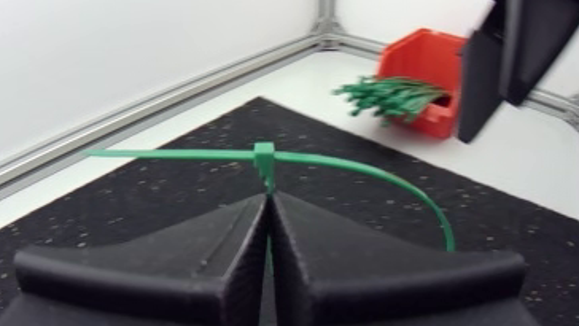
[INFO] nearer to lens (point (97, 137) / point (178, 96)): Point (97, 137).
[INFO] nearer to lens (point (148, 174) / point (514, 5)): Point (514, 5).
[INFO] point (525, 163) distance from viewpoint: 50 cm.
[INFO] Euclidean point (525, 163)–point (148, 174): 57 cm.
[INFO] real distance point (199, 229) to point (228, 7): 69 cm.
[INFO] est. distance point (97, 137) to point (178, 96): 17 cm.
